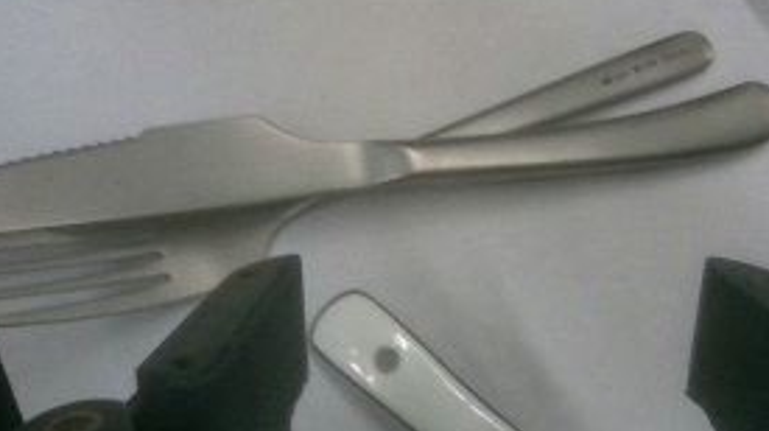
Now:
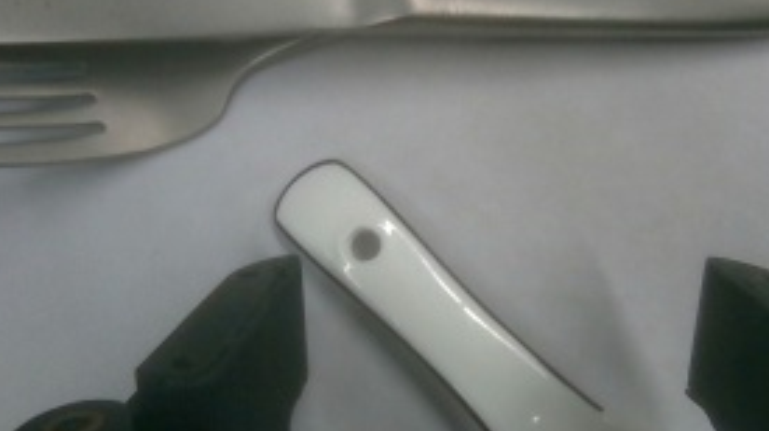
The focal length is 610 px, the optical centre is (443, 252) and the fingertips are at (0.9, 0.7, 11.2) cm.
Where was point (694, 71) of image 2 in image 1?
[643, 194]
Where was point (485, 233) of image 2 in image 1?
[483, 342]
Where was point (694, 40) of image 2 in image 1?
[640, 170]
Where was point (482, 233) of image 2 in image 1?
[481, 342]
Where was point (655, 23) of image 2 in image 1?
[607, 160]
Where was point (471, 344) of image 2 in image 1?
out of view
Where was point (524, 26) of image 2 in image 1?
[502, 172]
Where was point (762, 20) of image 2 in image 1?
[692, 150]
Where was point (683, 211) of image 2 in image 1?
[647, 310]
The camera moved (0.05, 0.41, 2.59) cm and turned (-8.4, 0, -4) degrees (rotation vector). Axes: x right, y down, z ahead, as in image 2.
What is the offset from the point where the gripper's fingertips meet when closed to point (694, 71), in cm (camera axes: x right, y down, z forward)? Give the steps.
Match in image 1: (643, 194)
Lens distortion: small
With the camera's turn undone = (643, 194) rotated by (8.4, 0, 4) degrees = (655, 117)
Parallax in y = 117 − 71 = 46 px
Pixels from centre = 117 − 252 = -135 px
Depth = (focal length × move down − pixels from centre × move ahead) / parallax = (610 × 0.41 − (-135) × 2.59) / 46 = (250.1 − (-349.65)) / 46 = 599.75 / 46 = 13.0 cm
Right of the camera = (x − centre x) × depth / focal length = (694 − 443) × 13.0 / 610 = 5.3 cm
Down from the camera = (y − centre y) × depth / focal length = (71 − 252) × 13.0 / 610 = -3.9 cm
Offset = (right, down, depth) − fingertips = (5.3, -3.9, 13.0) − (0.9, 0.7, 11.2) = (4.4, -4.6, 1.8) cm
Would closing now pinch that exact spot? no
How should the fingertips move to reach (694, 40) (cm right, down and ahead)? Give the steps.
Match in image 1: (640, 170)
Lens distortion: small
With the camera's turn undone = (640, 170) rotated by (8.4, 0, 4) degrees = (654, 91)
Parallax in y = 91 − 40 = 51 px
Pixels from centre = 91 − 252 = -161 px
Depth = (focal length × move down − pixels from centre × move ahead) / parallax = (610 × 0.41 − (-161) × 2.59) / 51 = (250.1 − (-416.99)) / 51 = 667.09 / 51 = 13.1 cm
Right of the camera = (x − centre x) × depth / focal length = (694 − 443) × 13.1 / 610 = 5.4 cm
Down from the camera = (y − centre y) × depth / focal length = (40 − 252) × 13.1 / 610 = -4.6 cm
Offset = (right, down, depth) − fingertips = (5.4, -4.6, 13.1) − (0.9, 0.7, 11.2) = (4.5, -5.3, 1.9) cm
Would closing now pinch that exact spot? no
